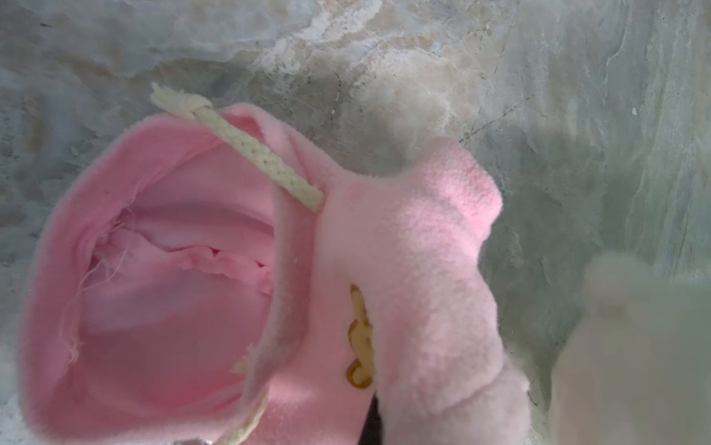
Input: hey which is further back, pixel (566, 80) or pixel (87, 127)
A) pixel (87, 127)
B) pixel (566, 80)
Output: B
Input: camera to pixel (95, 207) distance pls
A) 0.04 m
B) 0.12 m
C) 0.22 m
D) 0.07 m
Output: B
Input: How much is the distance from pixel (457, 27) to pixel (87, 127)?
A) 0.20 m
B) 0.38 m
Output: A
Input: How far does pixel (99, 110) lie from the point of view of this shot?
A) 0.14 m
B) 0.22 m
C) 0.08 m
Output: A
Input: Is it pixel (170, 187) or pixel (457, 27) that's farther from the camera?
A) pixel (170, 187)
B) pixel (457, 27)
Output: B
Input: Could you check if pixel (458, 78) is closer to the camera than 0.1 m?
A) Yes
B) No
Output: B
